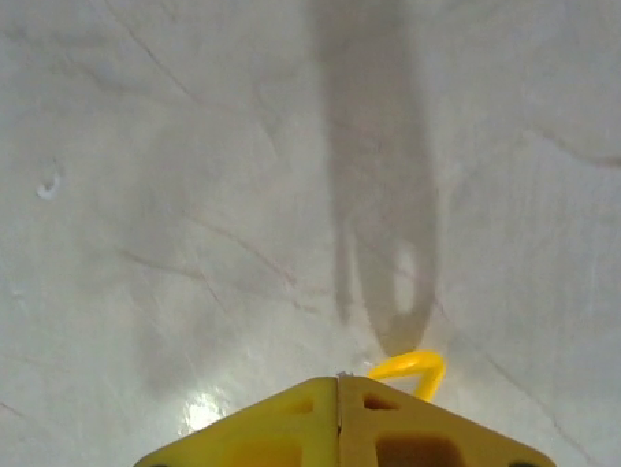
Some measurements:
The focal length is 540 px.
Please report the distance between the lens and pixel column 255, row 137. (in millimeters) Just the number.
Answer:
150
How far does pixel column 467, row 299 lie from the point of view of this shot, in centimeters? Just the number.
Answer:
13.9
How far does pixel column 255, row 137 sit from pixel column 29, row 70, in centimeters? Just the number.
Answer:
7.6
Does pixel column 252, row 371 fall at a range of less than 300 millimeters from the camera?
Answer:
Yes.
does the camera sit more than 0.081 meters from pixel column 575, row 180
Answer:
Yes.
